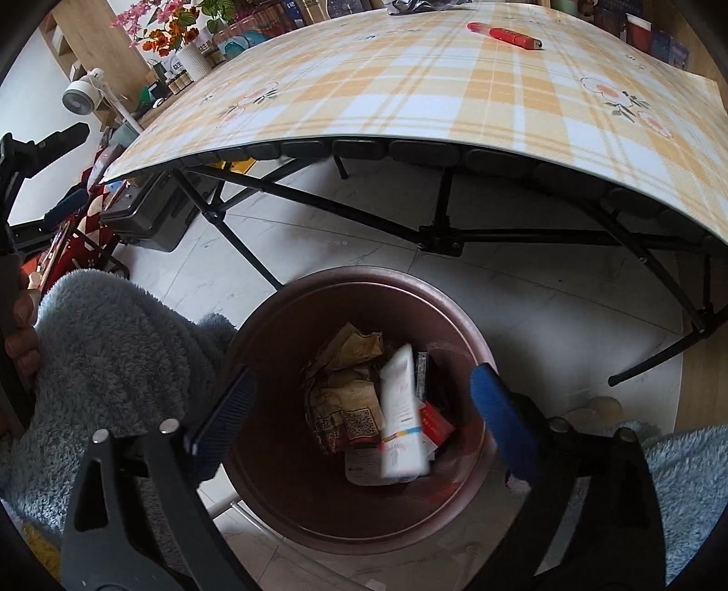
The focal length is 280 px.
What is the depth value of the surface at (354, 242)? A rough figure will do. 28 inches.
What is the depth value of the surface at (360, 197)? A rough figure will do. 31 inches.
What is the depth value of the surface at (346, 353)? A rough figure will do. 13 inches.
